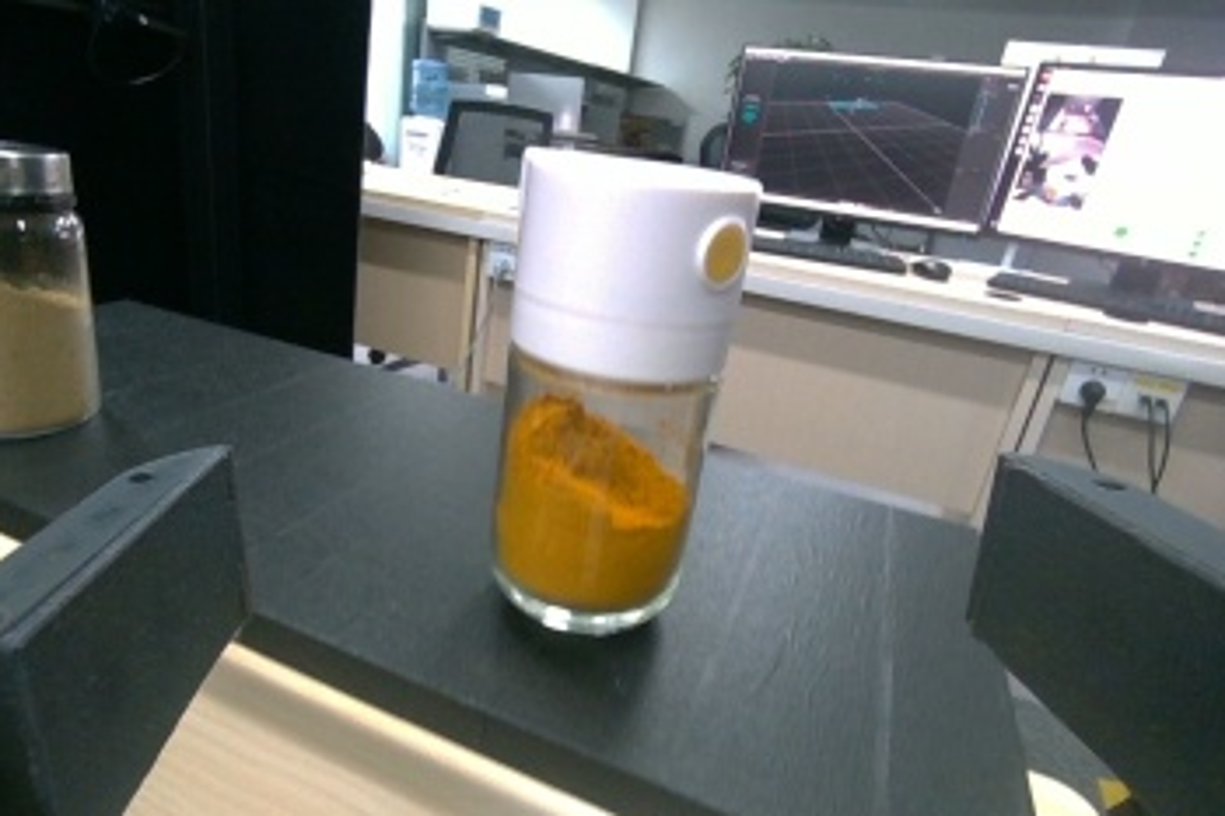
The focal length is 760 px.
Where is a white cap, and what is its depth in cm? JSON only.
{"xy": [635, 225], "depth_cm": 19.5}
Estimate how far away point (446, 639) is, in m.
0.207
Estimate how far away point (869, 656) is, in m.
0.223
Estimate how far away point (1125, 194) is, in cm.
180.2
